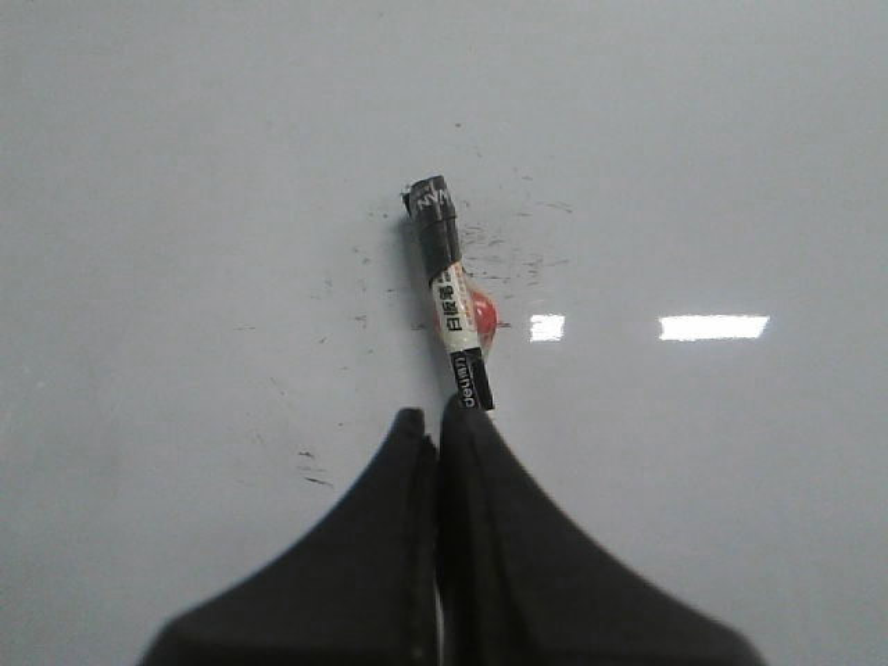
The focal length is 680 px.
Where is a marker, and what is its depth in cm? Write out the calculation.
Pixel: (426, 200)
Endpoints: (433, 300), (472, 290)
Size in the image = √((472 − 433)² + (300 − 290)²) = 40 px
Actual size ≈ 1.8 cm
Distance = focal length × actual size / size in the image = 680 × 1.8 / 40 = 30.6 cm
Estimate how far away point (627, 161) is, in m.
0.321
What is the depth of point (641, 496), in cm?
31.0
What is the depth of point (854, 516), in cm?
30.5
